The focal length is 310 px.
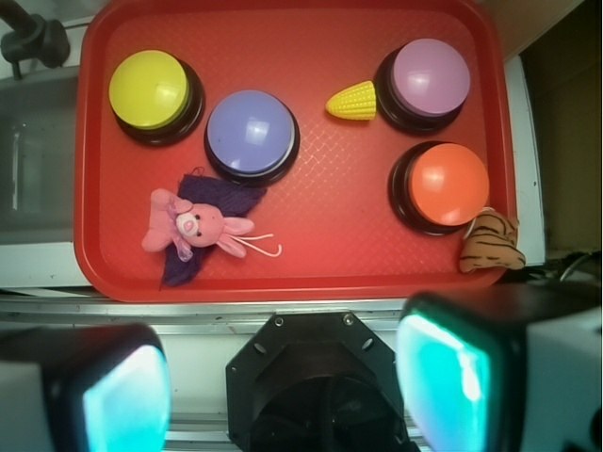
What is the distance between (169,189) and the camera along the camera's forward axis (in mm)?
290

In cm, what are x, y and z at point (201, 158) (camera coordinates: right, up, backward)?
(-8.0, 6.7, -29.0)

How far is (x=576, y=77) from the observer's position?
0.27m

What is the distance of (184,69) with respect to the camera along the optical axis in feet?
0.88

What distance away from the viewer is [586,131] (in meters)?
0.27

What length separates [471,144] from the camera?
296mm

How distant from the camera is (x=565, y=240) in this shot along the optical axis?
29.3 centimetres

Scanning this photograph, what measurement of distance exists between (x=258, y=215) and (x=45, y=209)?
221 mm

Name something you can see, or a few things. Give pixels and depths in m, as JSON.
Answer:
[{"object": "yellow button", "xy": [148, 89], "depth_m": 0.259}, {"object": "yellow corn toy", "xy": [352, 101], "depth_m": 0.275}, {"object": "orange button", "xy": [448, 184], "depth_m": 0.259}, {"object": "pink bunny", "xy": [193, 223], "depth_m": 0.258}, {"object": "striped tiger toy", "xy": [492, 243], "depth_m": 0.268}, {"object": "lavender button", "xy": [250, 131], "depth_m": 0.259}]

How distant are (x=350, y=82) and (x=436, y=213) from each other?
0.490 ft

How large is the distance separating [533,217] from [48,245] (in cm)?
49.8

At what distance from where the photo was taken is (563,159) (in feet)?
0.95

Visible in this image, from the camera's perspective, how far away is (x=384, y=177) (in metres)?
0.29

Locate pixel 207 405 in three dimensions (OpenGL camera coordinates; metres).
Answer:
(-0.076, -0.170, -0.294)

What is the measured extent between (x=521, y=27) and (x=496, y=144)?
0.355ft
